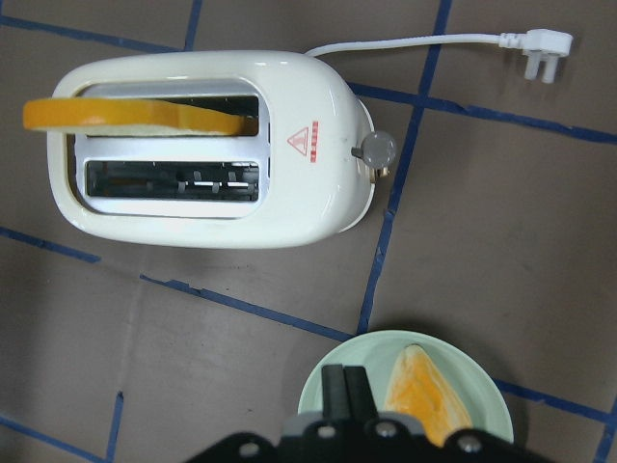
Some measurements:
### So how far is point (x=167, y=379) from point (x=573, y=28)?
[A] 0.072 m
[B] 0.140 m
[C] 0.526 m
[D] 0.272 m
C

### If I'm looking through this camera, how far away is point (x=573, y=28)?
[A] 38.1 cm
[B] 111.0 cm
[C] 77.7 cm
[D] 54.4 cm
A

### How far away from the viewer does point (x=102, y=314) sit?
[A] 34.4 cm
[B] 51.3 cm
B

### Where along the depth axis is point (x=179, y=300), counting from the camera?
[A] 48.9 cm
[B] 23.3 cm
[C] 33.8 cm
A

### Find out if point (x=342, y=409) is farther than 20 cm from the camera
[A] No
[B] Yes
A

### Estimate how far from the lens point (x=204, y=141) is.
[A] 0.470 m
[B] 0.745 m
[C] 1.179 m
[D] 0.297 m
D

